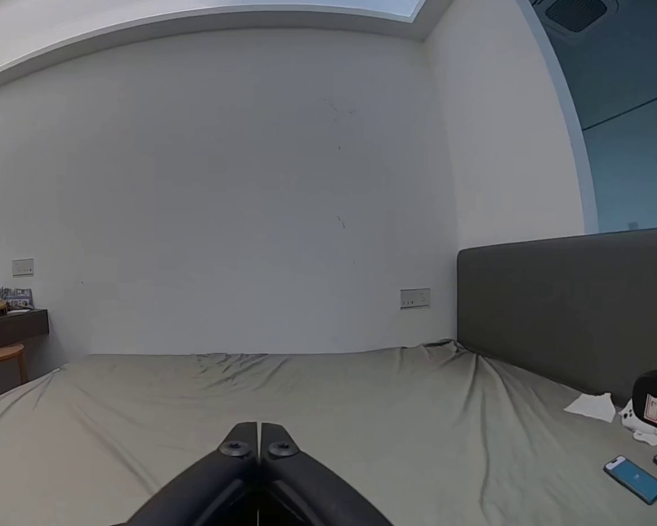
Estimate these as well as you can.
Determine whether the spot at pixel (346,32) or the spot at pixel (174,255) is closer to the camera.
spot at pixel (174,255)
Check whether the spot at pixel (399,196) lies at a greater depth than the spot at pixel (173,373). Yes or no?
Yes
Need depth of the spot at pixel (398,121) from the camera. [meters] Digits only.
1.70
